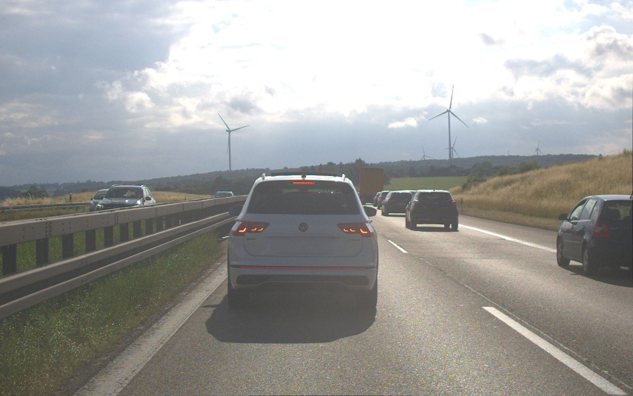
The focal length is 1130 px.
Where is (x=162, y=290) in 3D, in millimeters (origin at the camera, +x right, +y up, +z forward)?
(-1881, -1190, 13985)

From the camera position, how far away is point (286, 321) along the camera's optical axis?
12656 mm

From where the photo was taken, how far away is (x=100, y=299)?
1172 centimetres

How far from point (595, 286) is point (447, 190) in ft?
74.6

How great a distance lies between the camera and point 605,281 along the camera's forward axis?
1888 centimetres

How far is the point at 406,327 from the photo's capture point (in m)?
12.3

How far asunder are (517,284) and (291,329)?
21.6ft

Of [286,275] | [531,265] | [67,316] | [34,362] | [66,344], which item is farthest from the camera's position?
[531,265]

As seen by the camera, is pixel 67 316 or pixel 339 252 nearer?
pixel 67 316

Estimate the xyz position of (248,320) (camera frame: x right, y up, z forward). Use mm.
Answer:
(-753, -1425, 12835)

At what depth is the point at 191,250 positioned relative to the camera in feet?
64.9

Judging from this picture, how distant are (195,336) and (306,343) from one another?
120 cm

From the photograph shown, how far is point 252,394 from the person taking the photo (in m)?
8.35

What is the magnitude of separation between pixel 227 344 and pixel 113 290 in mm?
1837

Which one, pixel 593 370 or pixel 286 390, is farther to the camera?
pixel 593 370

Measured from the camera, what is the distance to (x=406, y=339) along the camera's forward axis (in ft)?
37.2

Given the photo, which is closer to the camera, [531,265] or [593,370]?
[593,370]

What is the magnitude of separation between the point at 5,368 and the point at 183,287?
847 centimetres

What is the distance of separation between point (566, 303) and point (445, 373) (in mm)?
6342

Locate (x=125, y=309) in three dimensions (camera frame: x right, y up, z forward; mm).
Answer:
(-1975, -1198, 11818)

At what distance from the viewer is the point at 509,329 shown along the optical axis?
1209 centimetres

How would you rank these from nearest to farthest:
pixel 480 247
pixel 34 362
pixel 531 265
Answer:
pixel 34 362, pixel 531 265, pixel 480 247

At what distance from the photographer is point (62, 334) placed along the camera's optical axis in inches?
375
